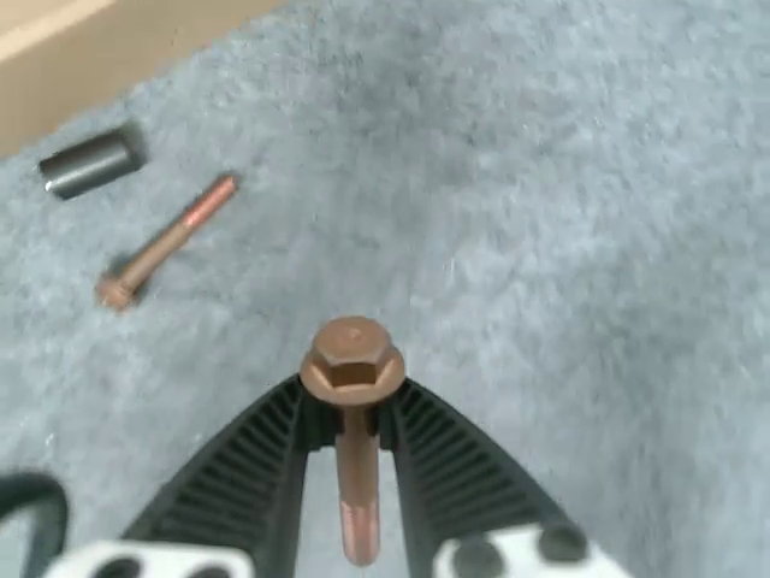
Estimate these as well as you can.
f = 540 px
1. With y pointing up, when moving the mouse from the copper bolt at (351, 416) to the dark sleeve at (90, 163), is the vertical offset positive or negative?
positive
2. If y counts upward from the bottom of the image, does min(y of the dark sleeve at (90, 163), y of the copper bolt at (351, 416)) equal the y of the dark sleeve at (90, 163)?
no
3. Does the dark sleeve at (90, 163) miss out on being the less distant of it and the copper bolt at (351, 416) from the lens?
yes
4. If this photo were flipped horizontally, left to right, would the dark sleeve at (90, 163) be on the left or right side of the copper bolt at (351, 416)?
right
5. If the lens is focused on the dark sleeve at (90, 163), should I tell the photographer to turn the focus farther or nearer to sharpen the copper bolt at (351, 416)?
nearer
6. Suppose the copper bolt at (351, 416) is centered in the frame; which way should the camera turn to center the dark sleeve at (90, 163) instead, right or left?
left
